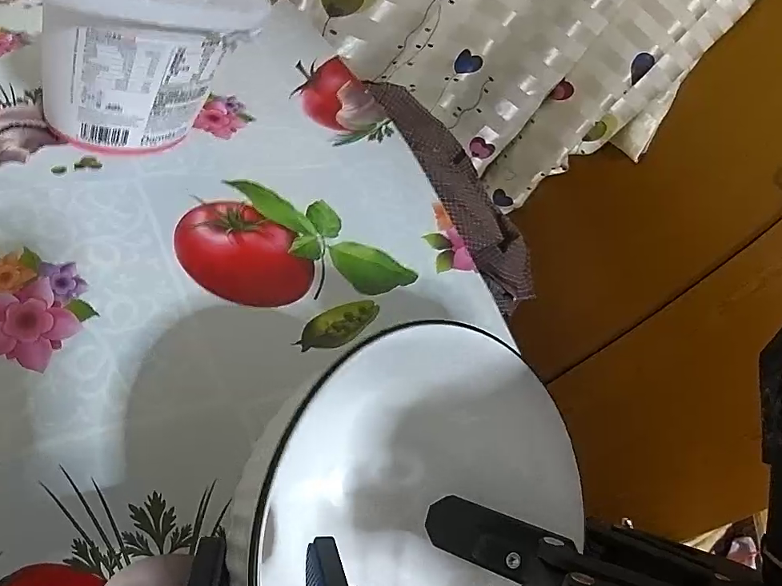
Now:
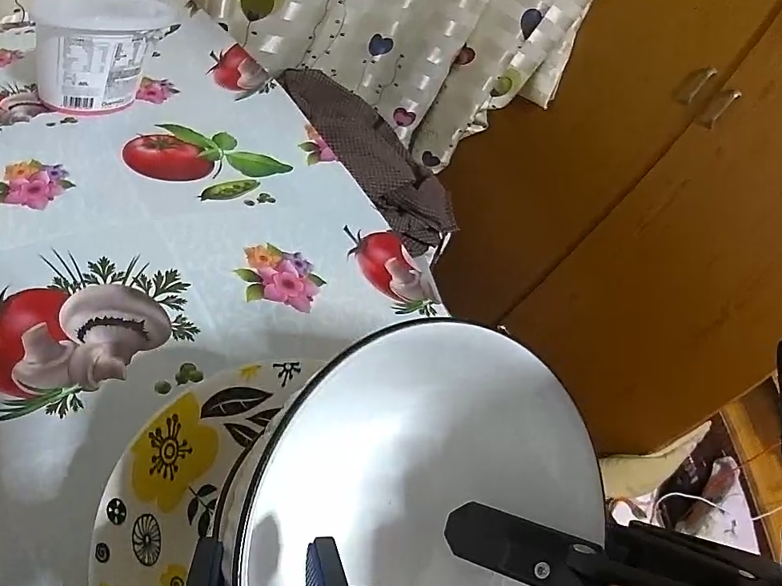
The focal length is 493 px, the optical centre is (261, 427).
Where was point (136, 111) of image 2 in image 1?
[192, 150]
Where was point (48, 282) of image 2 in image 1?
[65, 550]
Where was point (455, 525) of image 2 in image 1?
moved
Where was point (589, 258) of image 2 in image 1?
[658, 335]
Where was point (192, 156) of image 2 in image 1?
[282, 250]
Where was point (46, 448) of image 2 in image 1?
out of view
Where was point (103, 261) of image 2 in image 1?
[155, 501]
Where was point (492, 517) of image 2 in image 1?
moved
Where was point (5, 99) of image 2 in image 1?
out of view
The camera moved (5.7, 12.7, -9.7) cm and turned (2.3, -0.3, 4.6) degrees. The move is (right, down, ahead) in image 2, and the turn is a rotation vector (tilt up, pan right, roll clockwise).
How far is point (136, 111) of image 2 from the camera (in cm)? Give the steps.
Same point in image 1: (192, 150)
Lens distortion: too large to triangulate
Depth by eye: about 34.1 cm
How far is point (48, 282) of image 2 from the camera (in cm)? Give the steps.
Same point in image 1: (65, 550)
Lens distortion: too large to triangulate
Depth by eye: about 23.8 cm
